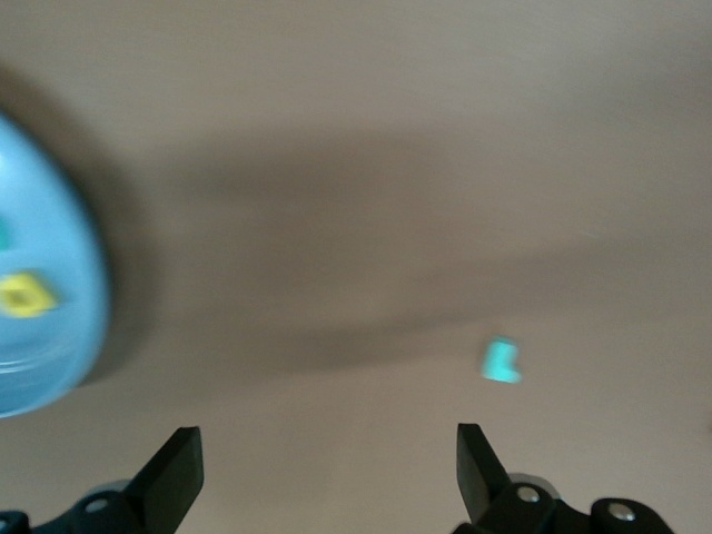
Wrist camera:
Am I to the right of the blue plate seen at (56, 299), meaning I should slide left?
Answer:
yes
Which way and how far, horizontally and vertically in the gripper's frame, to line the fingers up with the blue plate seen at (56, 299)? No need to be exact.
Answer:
0.16 m to the left, 0.04 m up
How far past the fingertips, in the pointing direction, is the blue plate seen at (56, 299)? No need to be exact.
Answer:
~0.08 m
